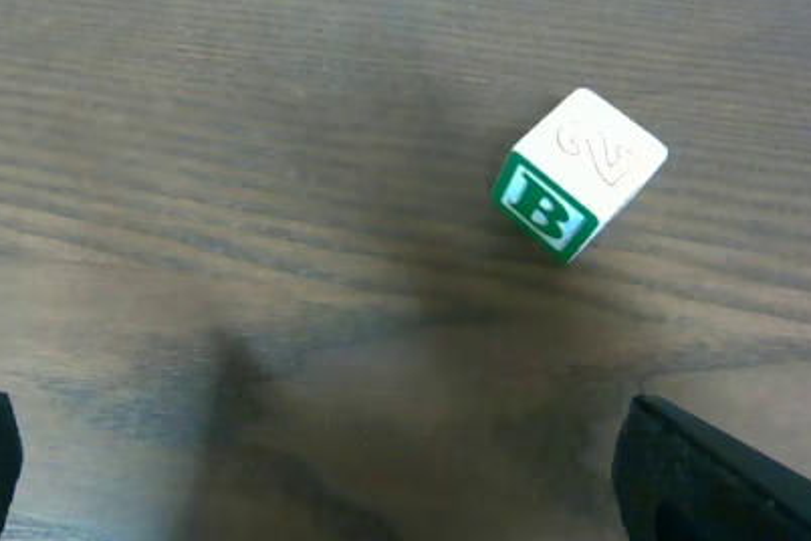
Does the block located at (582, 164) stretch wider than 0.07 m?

no

